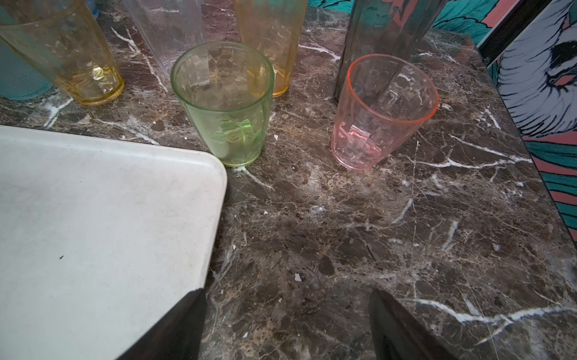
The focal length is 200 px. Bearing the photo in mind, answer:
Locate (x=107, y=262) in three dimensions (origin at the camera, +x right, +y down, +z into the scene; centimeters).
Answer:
(-15.8, 6.4, 18.0)

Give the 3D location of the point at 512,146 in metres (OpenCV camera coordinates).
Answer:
(0.327, -0.053, 0.292)

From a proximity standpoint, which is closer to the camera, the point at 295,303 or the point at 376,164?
the point at 295,303

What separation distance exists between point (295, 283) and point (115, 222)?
18.1 centimetres

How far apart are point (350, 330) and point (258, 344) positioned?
0.261ft

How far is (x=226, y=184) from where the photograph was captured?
8.28 inches

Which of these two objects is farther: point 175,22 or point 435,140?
point 435,140

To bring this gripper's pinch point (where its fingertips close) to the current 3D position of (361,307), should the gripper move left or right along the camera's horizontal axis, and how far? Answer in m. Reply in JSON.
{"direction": "right", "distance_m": 0.071}

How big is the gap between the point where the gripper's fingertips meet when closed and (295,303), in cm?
10.1

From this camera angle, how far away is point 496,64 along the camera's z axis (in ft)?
1.42

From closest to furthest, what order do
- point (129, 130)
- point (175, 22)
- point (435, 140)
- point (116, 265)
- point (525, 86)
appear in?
point (116, 265) → point (175, 22) → point (129, 130) → point (435, 140) → point (525, 86)

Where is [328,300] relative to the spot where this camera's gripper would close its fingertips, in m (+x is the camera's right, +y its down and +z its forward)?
(0.040, 0.048, 0.092)

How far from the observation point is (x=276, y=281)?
189mm

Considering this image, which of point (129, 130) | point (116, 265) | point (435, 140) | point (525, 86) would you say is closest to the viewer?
point (116, 265)

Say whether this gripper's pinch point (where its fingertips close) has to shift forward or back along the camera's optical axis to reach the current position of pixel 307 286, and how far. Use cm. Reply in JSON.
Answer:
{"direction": "forward", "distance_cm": 9.5}

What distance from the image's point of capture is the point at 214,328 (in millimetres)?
169

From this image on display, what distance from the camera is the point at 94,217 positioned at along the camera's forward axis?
0.20 m

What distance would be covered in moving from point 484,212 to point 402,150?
0.373ft

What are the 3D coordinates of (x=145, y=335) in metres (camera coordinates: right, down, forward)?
(-0.047, 0.046, 0.067)

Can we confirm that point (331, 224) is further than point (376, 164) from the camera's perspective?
No

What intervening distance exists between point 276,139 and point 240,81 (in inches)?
2.96

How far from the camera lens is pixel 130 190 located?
0.21 metres

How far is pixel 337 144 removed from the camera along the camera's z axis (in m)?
0.23

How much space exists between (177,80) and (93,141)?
13.8 centimetres

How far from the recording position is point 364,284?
0.20m

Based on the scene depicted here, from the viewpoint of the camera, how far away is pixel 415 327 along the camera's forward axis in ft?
0.22

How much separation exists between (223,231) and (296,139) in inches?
5.42
